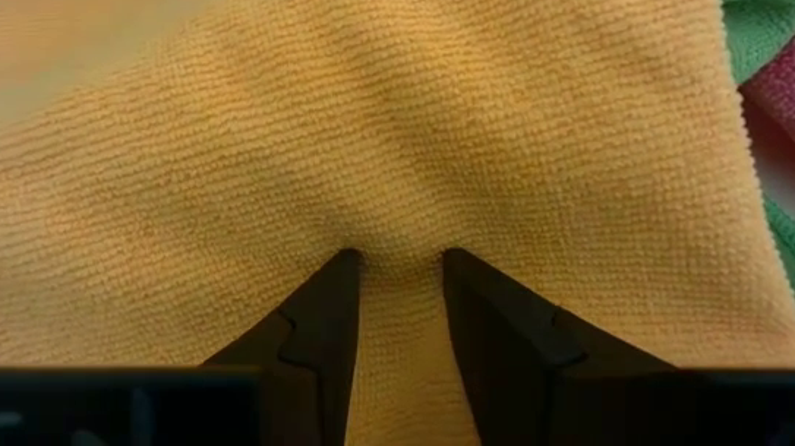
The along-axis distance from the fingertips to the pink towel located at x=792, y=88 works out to 4.2 centimetres.
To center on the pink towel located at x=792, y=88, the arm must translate right.
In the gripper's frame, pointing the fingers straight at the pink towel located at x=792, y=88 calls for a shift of 11.4 centimetres right and 3.4 centimetres up.
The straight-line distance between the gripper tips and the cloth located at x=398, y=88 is 4.0 centimetres.
